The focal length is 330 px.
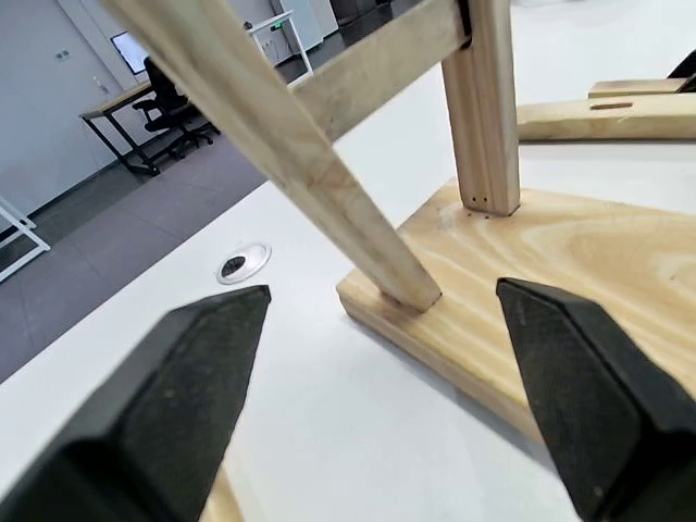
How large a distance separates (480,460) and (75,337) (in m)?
0.392

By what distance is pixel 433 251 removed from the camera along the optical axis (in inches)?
8.79

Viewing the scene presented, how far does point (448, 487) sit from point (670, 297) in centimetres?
13.5

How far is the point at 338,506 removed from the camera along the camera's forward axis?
0.163 metres

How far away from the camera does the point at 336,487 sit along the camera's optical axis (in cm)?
16.9

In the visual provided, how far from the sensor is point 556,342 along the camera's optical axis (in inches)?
2.69

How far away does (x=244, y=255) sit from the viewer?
357mm

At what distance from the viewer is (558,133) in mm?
308

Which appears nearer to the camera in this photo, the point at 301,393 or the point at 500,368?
the point at 500,368

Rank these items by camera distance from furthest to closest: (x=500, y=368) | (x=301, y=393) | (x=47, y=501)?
1. (x=301, y=393)
2. (x=500, y=368)
3. (x=47, y=501)

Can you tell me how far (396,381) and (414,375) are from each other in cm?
1.2

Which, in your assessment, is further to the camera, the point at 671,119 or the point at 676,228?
the point at 671,119

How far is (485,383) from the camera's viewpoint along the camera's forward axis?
6.08 inches

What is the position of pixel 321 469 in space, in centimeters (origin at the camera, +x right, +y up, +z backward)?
(-2.0, -10.3, -17.7)

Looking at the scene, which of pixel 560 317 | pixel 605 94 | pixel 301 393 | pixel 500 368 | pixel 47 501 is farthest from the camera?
pixel 605 94

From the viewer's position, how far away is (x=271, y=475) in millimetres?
183

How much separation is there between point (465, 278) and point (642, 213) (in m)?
0.105

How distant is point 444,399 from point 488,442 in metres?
0.029

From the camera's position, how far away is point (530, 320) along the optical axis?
7.9 centimetres

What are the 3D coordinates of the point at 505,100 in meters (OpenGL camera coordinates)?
(0.080, 0.097, -0.181)

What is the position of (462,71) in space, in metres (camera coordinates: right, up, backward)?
(0.057, 0.114, -0.181)

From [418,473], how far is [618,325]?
0.133 m

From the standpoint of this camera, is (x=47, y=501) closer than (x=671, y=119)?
Yes
